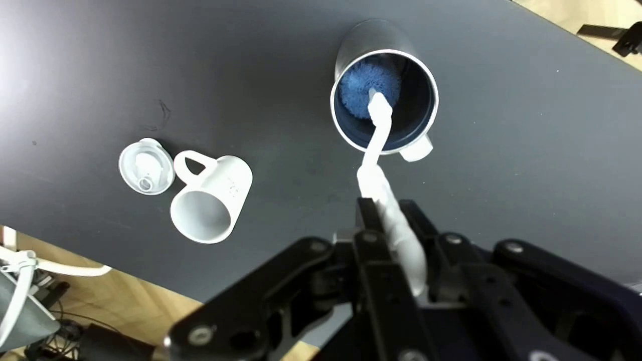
> How far into the scene is the point at column 94, row 35, counting from the camera in centimetres? Roughly is fine. Reply in plain English.
I'd say 51 cm.
> How far into the scene is the point at column 237, row 133, counting from the camera in centimetres? Roughly is fine. Reply in plain English.
I'd say 56 cm.
> How far into the scene is the point at column 259, row 254, counting from the camera in centimetres? Roughly is fine. Reply in plain English.
I'd say 67 cm.
> How far into the scene is the point at column 373, row 296, counting from the camera in centimetres? Roughly is fine. Reply in plain English.
I'd say 9 cm.
> How far into the scene is the point at column 149, row 170, counting from the camera in centimetres? Roughly is fine. Reply in plain English.
I'd say 59 cm.
> How far into the scene is the point at column 133, row 107, counting from the camera in centimetres? Roughly is fine. Reply in plain English.
I'd say 56 cm.
> How far off is the point at column 259, row 254 from the point at column 373, row 296 in centimetres? Roughly is fine. Reply in plain English.
roughly 60 cm
> Find the distance between the point at column 75, row 106 and the camera. Measure in centimetres. Roughly is fine. Reply in plain English.
Close to 57 cm.
